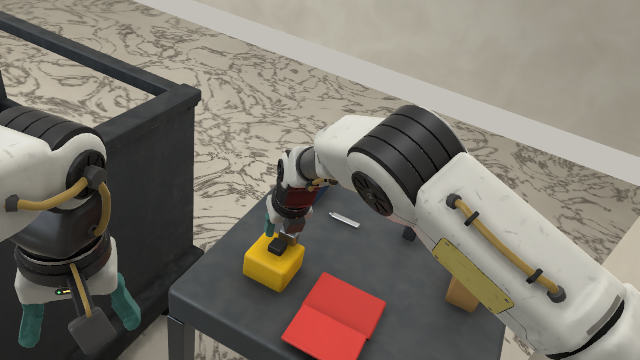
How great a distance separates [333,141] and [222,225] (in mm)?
1778

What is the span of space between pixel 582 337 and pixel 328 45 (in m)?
4.08

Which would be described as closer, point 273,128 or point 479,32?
point 273,128

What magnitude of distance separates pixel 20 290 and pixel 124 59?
10.910ft

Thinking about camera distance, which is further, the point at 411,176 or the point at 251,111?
the point at 251,111

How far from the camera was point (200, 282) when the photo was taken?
883 mm

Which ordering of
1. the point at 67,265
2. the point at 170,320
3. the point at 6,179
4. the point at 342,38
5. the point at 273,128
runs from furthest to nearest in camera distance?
the point at 342,38
the point at 273,128
the point at 170,320
the point at 67,265
the point at 6,179

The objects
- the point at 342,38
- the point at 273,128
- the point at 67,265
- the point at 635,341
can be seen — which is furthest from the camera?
the point at 342,38

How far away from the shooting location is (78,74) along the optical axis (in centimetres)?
305.6

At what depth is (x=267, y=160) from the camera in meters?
2.66

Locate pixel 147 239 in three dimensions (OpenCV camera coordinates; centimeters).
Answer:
(-54.9, 18.9, 148.7)

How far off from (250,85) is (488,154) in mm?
1727

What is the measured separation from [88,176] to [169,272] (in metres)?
1.43

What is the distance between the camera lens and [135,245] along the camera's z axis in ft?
4.72

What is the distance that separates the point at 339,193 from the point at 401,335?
41.4 centimetres

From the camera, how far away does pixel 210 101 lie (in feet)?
10.09

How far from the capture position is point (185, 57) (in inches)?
139.25

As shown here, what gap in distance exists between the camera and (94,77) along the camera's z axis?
3.06 m

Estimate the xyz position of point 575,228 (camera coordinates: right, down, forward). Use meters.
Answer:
(1.450, 0.275, 2.651)

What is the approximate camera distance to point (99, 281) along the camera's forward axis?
39.0cm

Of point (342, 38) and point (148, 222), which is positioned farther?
point (342, 38)

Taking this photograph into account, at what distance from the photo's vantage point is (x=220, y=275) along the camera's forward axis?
2.967ft

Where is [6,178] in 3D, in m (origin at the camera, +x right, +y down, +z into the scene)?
(-0.180, -0.001, 0.268)
